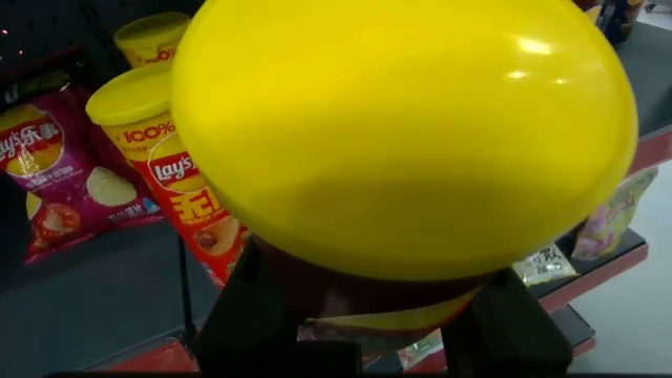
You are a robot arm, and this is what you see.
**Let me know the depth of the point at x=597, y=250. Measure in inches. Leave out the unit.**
28.0

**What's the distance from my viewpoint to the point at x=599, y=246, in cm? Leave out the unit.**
70.3

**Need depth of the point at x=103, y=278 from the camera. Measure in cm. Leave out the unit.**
35.0

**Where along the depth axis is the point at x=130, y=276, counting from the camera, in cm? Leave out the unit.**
34.6

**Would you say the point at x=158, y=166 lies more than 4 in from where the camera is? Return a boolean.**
True

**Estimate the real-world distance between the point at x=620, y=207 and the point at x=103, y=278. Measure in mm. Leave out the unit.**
872

